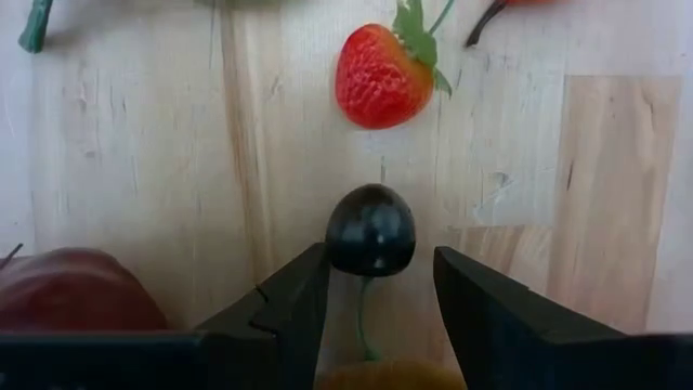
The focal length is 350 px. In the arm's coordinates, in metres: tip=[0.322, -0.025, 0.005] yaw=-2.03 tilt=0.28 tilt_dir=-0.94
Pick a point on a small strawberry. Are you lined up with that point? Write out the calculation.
Small strawberry: pixel (388, 75)
Going straight down, the gripper lands at: (382, 259)
Error right in the picture ≈ -0.002 m
Error up in the picture ≈ 0.053 m
Picture right, in the arm's axes = (cos(yaw), sin(yaw)) = (cos(-2.03), sin(-2.03)) = (-0.443, -0.896)
Picture up, in the arm's axes = (-sin(yaw), cos(yaw)) = (0.896, -0.443)
Move = error right × picture right + error up × picture up = -0.002 × (-0.443, -0.896) + 0.053 × (0.896, -0.443) = (0.048, -0.022) m
New position = tip + move = (0.322, -0.025) + (0.048, -0.022) = (0.370, -0.047) m
Length of the move = √(0.048² + (-0.022)²) = 0.053 m
Lined up (within 0.02 m)? 0.053 ≥ 0.02, so no
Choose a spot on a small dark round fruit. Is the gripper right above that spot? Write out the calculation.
Small dark round fruit: pixel (371, 234)
Going straight down, the gripper lands at: (382, 259)
Error right in the picture ≈ -0.006 m
Error up in the picture ≈ 0.012 m
Picture right, in the arm's axes = (cos(yaw), sin(yaw)) = (cos(-2.03), sin(-2.03)) = (-0.443, -0.896)
Picture up, in the arm's axes = (-sin(yaw), cos(yaw)) = (0.896, -0.443)
Move = error right × picture right + error up × picture up = -0.006 × (-0.443, -0.896) + 0.012 × (0.896, -0.443) = (0.013, 0.000) m
New position = tip + move = (0.322, -0.025) + (0.013, 0.000) = (0.335, -0.025) m
Length of the move = √(0.013² + 0.000²) = 0.013 m
Lined up (within 0.02 m)? 0.013 < 0.02, so yes
